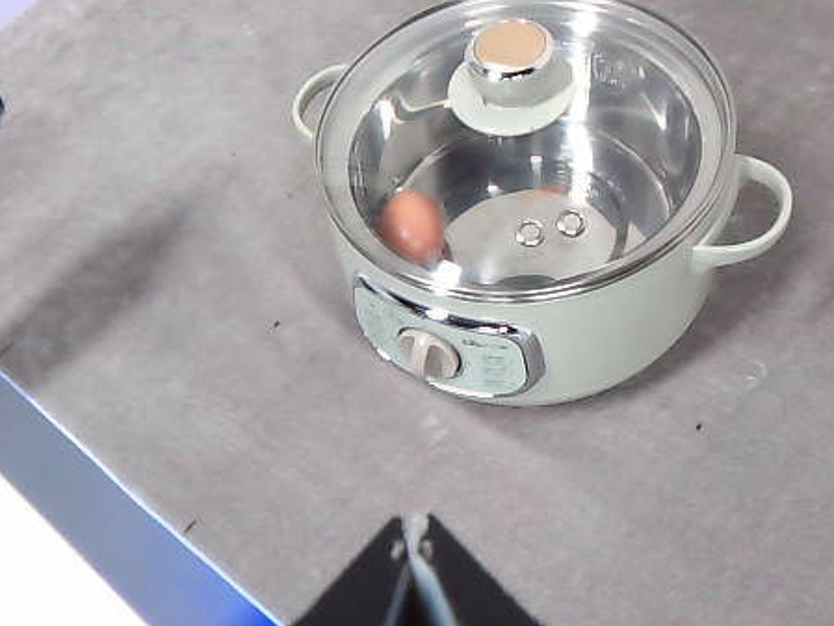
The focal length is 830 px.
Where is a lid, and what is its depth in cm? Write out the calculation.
Pixel: (623, 73)
Edge pixels: (318, 158), (733, 129)
Apparent size = √((733 − 318)² + (158 − 129)²) = 416 px
Physical size ≈ 23.7 cm
Depth = focal length × physical size ÷ apparent size = 830 × 23.7 ÷ 416 = 47.3 cm
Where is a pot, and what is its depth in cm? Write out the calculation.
Pixel: (548, 335)
Edge pixels: (352, 299), (722, 75)
Apparent size = √((722 − 352)² + (299 − 75)²) = 433 px
Physical size ≈ 24.7 cm
Depth = focal length × physical size ÷ apparent size = 830 × 24.7 ÷ 433 = 47.3 cm
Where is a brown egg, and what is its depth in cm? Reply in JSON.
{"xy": [413, 223], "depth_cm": 57.0}
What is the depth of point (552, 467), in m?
0.52
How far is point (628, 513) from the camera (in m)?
0.50
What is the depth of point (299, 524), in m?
0.53
